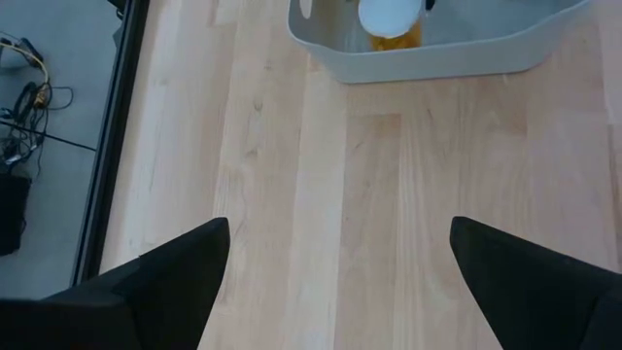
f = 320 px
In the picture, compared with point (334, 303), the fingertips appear higher.
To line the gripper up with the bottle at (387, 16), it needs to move 4.1 cm to the right.
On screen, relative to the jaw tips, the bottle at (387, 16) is higher.
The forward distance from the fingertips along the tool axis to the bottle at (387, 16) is 14.8 cm.
